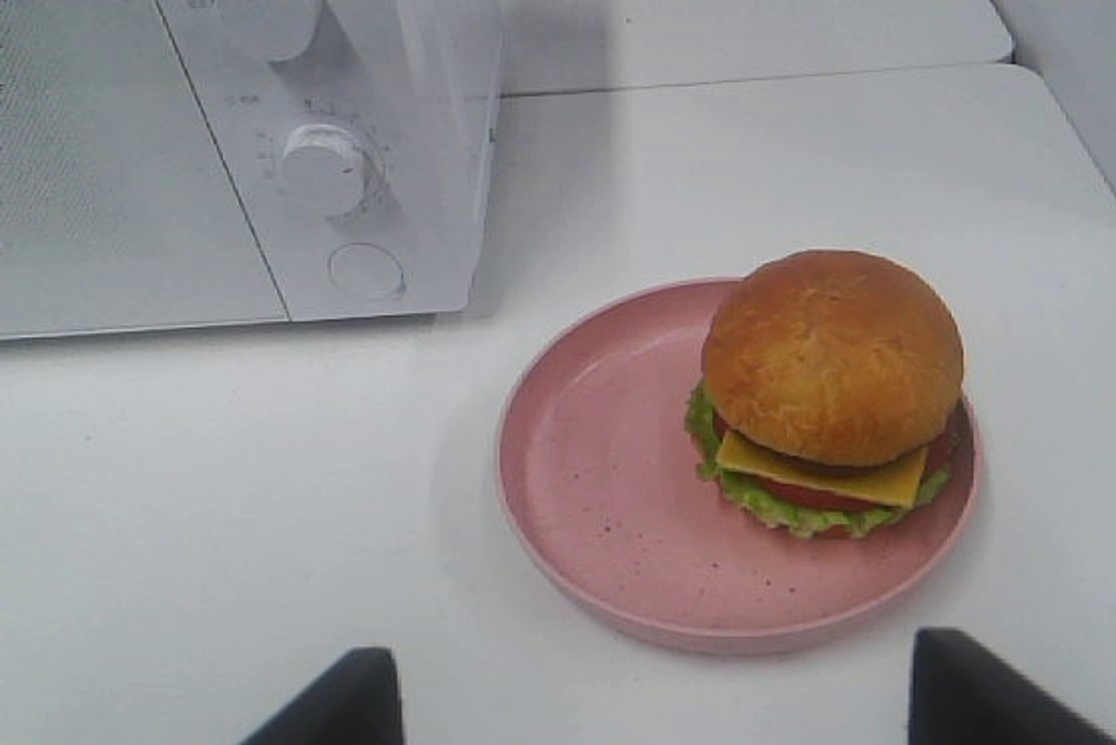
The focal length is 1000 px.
1. Horizontally in the photo, is the path from the round pink speckled plate at x=639, y=541 to the burger at x=823, y=406 to the right or to the left?
Options: left | right
right
2. Quick one: the burger at x=823, y=406 narrower than 7 in?
Options: No | Yes
Yes
3. Relative to the photo, should the round pink speckled plate at x=639, y=541 be pushed down or up so it arrives at the burger at x=823, y=406?
Options: down | up
up
